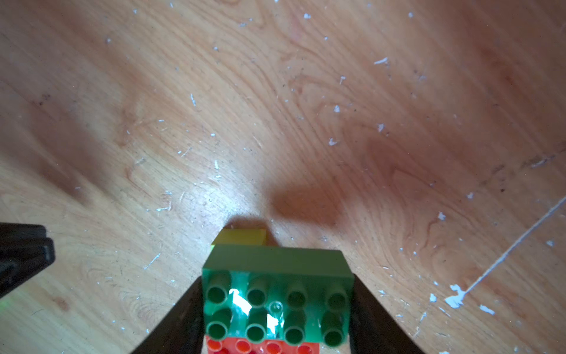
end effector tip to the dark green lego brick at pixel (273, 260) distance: 0.8in
